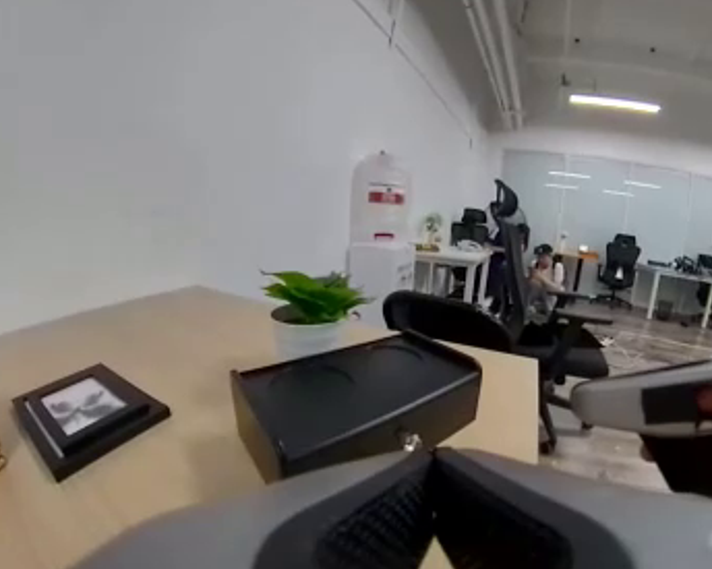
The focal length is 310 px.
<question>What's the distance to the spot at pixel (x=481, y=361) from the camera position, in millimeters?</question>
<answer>500 millimeters</answer>
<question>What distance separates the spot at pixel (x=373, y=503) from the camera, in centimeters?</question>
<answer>6.7 centimeters</answer>
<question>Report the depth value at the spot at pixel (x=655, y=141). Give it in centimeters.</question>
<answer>304.2 centimeters</answer>
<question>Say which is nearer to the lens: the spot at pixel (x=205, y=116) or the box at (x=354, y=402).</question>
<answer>The box at (x=354, y=402)</answer>
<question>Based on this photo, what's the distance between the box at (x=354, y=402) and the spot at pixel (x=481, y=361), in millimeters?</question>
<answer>315 millimeters</answer>
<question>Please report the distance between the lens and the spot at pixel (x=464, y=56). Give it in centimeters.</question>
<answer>293.8 centimeters</answer>
